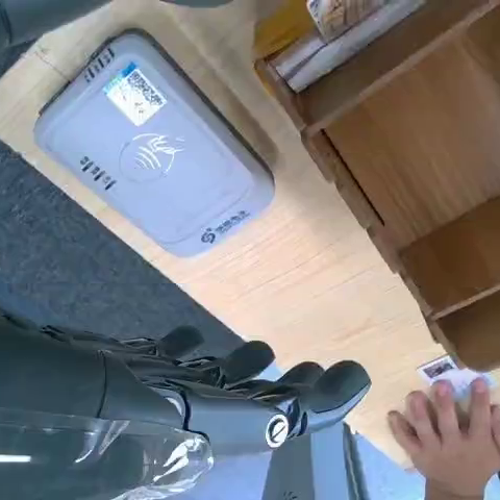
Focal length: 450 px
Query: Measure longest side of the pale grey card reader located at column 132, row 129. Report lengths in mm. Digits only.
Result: 126
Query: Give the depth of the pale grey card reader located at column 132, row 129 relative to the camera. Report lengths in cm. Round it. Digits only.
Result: 25
